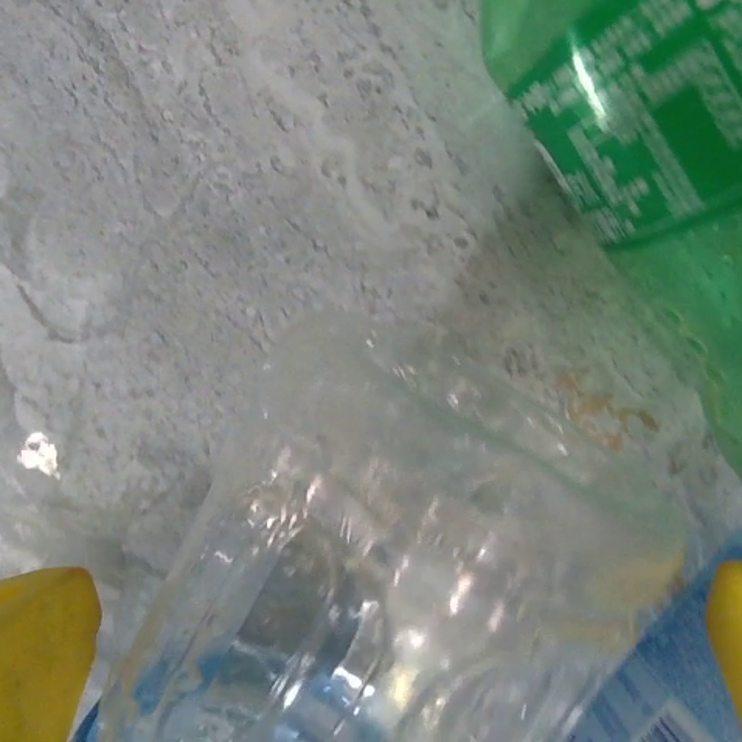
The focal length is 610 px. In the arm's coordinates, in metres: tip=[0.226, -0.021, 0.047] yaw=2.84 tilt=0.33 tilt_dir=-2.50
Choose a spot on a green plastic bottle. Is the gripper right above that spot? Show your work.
Green plastic bottle: at (705, 128)
Going straight down, the gripper lands at: (366, 510)
Gap right in the picture ≈ 0.035 m
Gap up in the picture ≈ 0.066 m
Picture right, in the arm's axes = (cos(yaw), sin(yaw)) = (cos(2.84), sin(2.84)) = (-0.955, 0.297)
Picture up, in the arm's axes = (-sin(yaw), cos(yaw)) = (-0.297, -0.955)
Move = gap right × picture right + gap up × picture up = 0.035 × (-0.955, 0.297) + 0.066 × (-0.297, -0.955) = (-0.053, -0.053) m
Goal = tip + move = (0.226, -0.021) + (-0.053, -0.053) = (0.173, -0.074) m
Length of the move = √((-0.053)² + (-0.053)²) = 0.075 m
Lined up (within 0.02 m)? 0.075 ≥ 0.02, so no
